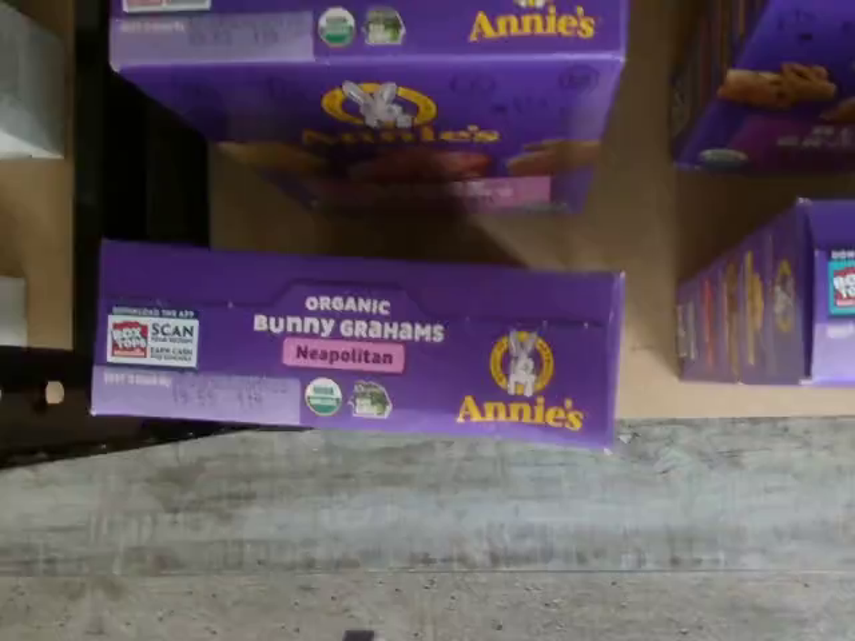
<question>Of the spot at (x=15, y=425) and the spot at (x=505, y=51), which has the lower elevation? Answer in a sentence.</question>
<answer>It's the spot at (x=15, y=425).</answer>
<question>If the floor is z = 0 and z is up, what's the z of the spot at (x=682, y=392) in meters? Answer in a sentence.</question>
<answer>Its height is 0.070m.</answer>
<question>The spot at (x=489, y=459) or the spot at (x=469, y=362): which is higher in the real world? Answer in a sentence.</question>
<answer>The spot at (x=469, y=362) is higher.</answer>
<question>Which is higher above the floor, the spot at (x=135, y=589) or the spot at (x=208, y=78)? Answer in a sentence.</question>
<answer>The spot at (x=208, y=78) is higher.</answer>
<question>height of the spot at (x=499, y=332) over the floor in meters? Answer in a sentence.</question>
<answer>Its height is 0.275m.</answer>
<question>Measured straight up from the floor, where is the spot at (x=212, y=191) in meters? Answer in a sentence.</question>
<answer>It's 0.076m up.</answer>
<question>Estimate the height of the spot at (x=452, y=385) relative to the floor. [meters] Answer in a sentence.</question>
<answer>It's 0.275m up.</answer>
